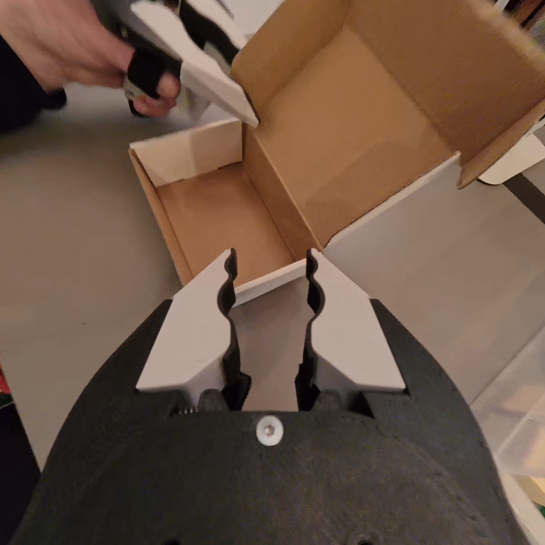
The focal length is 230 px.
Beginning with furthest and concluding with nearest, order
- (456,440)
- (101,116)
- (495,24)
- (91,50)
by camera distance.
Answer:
(101,116)
(91,50)
(495,24)
(456,440)

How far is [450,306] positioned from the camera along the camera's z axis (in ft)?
0.805

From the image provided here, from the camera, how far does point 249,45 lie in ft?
0.552

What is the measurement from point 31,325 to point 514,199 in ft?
1.843

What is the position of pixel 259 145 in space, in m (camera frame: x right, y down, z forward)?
(-0.012, -0.114, 0.204)

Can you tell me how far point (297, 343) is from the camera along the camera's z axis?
0.211 m

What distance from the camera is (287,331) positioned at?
21.3cm

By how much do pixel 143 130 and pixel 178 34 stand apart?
0.132 meters

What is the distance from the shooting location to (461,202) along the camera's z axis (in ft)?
0.976

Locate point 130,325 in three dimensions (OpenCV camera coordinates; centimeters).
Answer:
(-12.2, 4.6, 19.7)

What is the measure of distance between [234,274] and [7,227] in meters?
0.240

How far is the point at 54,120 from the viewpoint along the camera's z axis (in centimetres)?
25.1

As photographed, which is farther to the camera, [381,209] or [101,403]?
[381,209]

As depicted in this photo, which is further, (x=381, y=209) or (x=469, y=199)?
(x=469, y=199)

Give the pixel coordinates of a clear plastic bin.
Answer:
(516,398)

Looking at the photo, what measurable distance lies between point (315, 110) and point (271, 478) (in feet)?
0.766

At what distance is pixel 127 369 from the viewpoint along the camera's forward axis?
65 millimetres

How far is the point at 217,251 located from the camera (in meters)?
0.226
